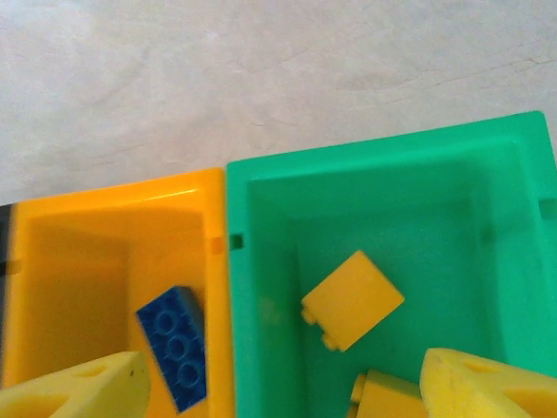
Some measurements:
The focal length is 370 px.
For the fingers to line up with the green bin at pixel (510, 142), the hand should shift 79 mm to the right.
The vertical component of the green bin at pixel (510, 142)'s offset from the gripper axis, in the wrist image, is 43 mm up.
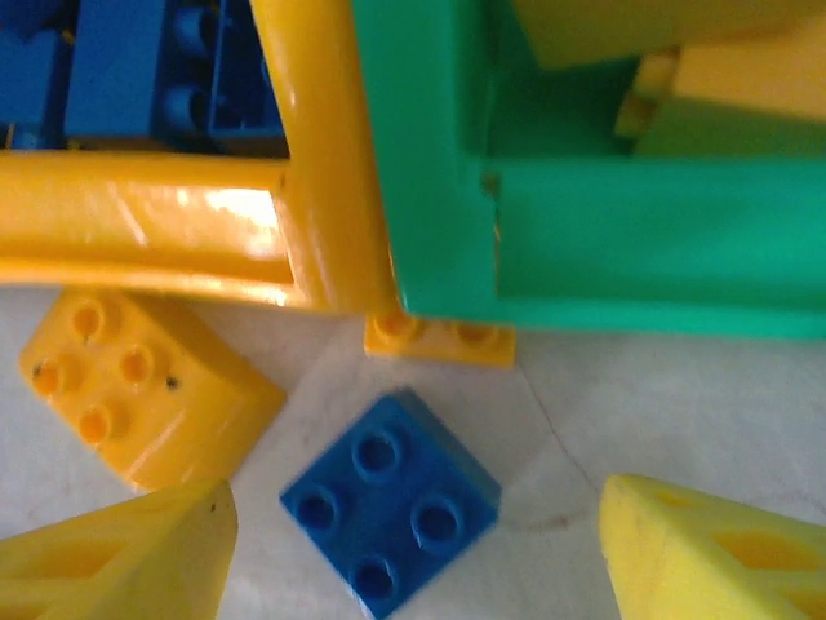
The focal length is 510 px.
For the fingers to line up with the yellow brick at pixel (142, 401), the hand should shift 59 mm to the left.
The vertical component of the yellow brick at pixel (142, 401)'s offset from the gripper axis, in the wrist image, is 7 mm up.
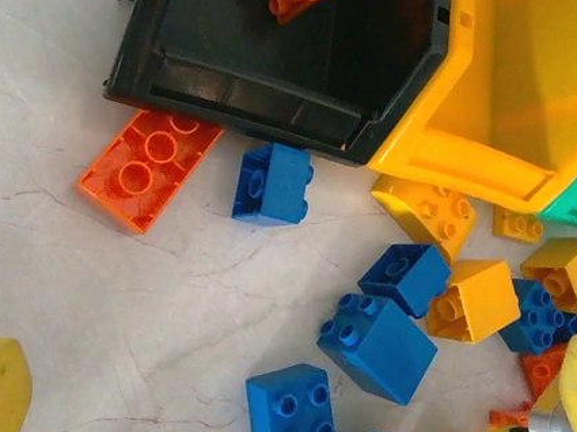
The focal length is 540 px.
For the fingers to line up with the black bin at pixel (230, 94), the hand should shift 24 mm to the left.
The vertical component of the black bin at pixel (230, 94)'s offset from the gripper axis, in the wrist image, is 4 mm up.
